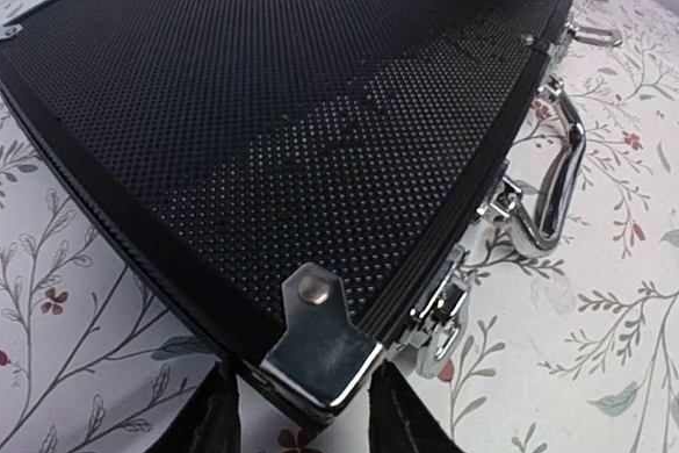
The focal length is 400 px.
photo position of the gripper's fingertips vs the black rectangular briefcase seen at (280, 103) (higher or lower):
lower
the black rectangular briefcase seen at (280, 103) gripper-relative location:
left 0.7 centimeters; up 6.0 centimeters; forward 4.4 centimeters
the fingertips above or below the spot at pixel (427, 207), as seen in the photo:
below
